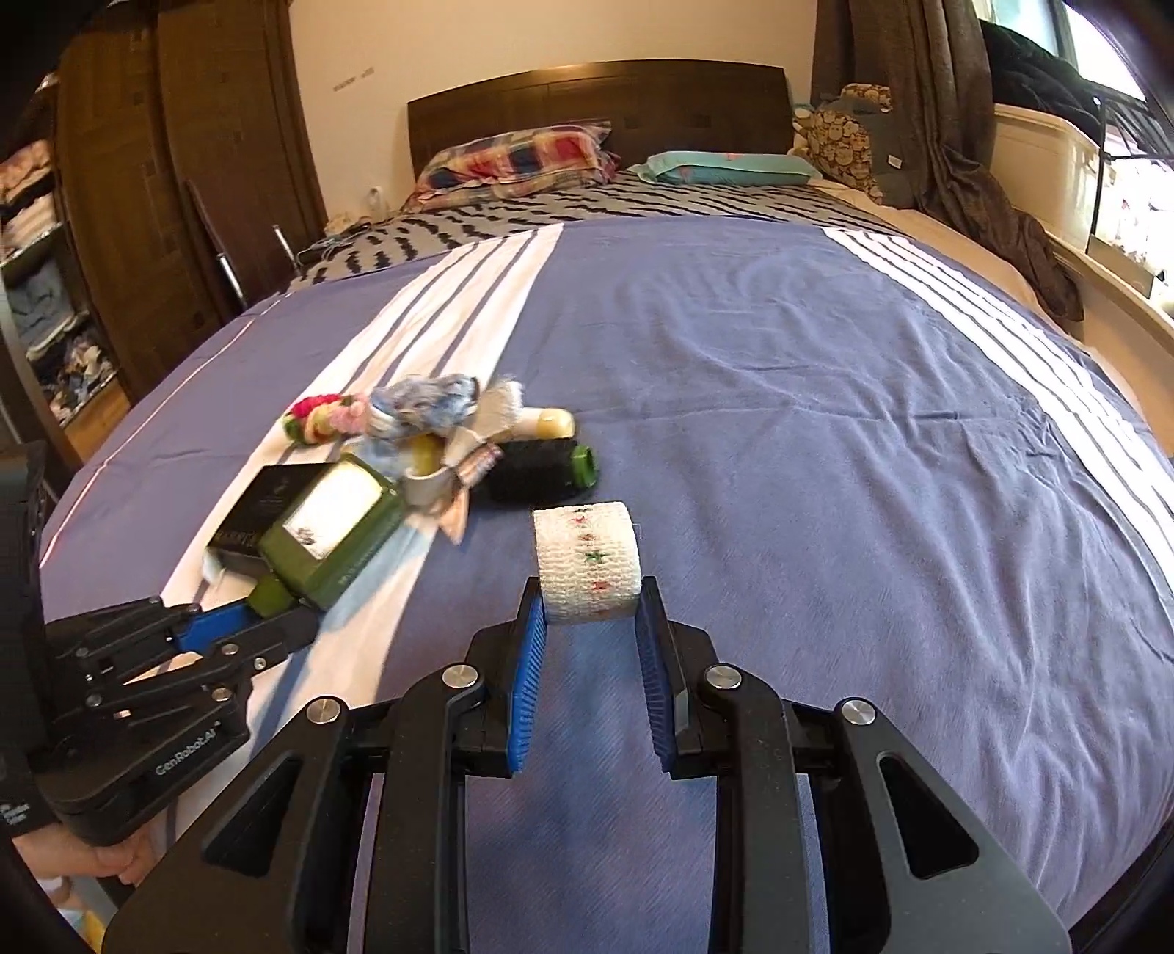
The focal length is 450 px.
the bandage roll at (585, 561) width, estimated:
1.0 in
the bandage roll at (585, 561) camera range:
4.3 in
